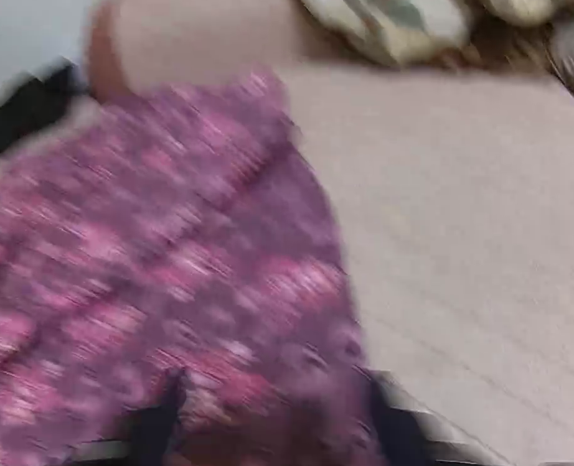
Report the depth difference of the point at 243,44 with respect to the point at 324,215. Answer in a sentence.
The additional distance from the camera to the point at 243,44, beyond the point at 324,215, is 29.5 cm.
Estimate the camera's range to the point at 368,61. Answer in a sentence.
From the lens, the point at 368,61 is about 52.3 cm away.
which is nearer, the point at 569,326 or the point at 542,183
Answer in a sentence.
The point at 569,326 and the point at 542,183 differ in depth, and the closer of them is the point at 569,326.
Which of the two, the point at 420,86 or the point at 410,131, is further from the camera? Answer in a sentence.
Between the point at 420,86 and the point at 410,131, the more distant from the lens is the point at 420,86.
Using depth, how far is the point at 542,183 from the point at 368,61? Answer in a sentence.
The Euclidean distance from the point at 542,183 to the point at 368,61 measures 33.8 cm.
Taking depth into account, what's the distance between the point at 420,86 and the point at 324,215? Answer in a sentence.
The estimated distance from the point at 324,215 to the point at 420,86 is 26.9 cm.
